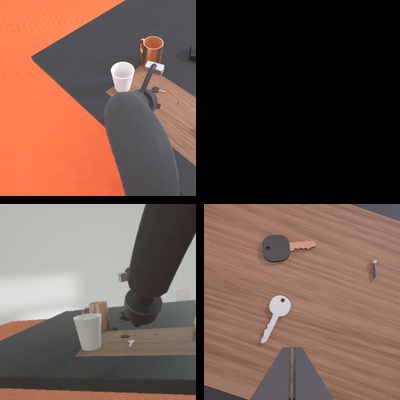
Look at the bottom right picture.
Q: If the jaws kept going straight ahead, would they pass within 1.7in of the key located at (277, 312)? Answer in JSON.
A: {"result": true}
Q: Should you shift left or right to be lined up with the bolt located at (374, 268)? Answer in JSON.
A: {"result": "right"}
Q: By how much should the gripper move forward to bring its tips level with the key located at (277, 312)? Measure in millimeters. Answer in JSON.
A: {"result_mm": 62}
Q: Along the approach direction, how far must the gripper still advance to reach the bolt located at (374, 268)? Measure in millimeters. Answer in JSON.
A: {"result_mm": 97}
